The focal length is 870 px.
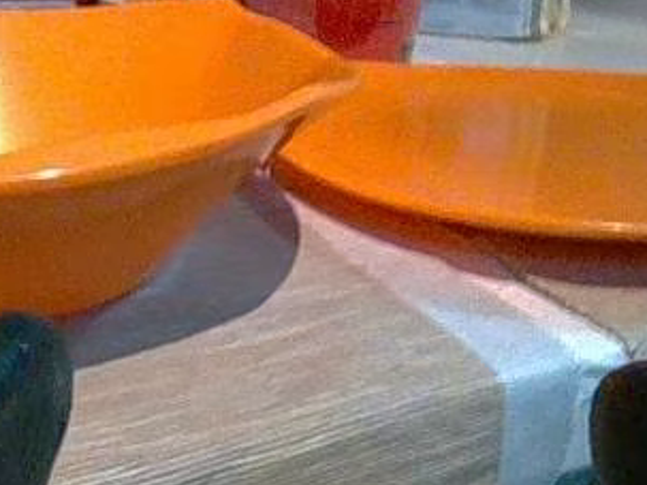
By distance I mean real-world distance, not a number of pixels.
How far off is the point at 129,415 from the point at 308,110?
0.243ft

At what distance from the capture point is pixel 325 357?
0.678ft

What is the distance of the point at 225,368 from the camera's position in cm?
19.9

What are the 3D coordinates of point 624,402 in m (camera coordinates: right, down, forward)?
(0.033, 0.018, 0.096)

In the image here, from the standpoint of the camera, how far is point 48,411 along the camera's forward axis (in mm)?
90

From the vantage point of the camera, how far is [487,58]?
1.860 ft

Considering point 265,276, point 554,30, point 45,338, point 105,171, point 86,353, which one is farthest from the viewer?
point 554,30

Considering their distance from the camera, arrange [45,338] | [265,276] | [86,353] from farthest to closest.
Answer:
[265,276], [86,353], [45,338]

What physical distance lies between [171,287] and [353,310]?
4.9cm

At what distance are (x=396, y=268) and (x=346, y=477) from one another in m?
0.08

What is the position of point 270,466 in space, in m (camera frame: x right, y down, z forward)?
(-0.011, 0.045, 0.170)

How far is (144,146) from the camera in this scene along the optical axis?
0.487 ft

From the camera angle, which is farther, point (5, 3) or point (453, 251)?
point (5, 3)

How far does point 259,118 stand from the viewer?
16.5 centimetres

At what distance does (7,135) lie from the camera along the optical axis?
0.905 feet

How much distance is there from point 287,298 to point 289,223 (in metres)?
0.04

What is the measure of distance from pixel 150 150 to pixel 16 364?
0.228 feet

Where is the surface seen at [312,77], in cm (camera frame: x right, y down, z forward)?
(-0.3, -4.2, 22.5)

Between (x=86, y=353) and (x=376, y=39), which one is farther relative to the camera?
(x=376, y=39)

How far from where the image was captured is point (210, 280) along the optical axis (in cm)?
23.5

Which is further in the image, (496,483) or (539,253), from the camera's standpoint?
(539,253)

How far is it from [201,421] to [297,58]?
108mm

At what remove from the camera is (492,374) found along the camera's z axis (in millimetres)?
205
